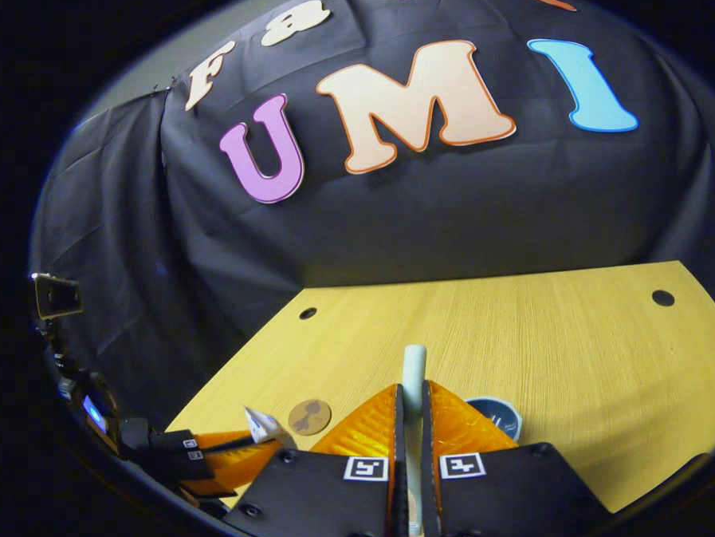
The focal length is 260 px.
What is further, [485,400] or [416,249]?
[416,249]

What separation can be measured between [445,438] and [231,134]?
76.2 centimetres

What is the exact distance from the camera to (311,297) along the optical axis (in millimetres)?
783

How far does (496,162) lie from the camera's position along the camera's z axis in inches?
15.31

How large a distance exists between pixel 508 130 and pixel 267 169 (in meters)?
0.552

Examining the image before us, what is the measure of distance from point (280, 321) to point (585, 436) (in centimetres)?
74.1

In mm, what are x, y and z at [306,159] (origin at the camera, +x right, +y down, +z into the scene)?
(-133, -289, 551)

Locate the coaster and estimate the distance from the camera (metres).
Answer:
(309, 416), 0.350 metres

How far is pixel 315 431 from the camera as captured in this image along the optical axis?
31.9 cm

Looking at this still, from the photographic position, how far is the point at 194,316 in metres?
0.841

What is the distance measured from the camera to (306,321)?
2.158ft

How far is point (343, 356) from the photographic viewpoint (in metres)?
0.476

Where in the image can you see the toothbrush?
(414, 367)

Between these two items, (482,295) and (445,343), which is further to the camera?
(482,295)

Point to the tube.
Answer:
(263,423)

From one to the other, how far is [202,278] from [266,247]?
1.049 ft

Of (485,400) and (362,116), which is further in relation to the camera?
(362,116)

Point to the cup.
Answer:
[496,415]

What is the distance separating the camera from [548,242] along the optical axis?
422mm

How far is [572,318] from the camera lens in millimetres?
310

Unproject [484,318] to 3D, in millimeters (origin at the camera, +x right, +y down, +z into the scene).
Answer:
(229, 105, 417)
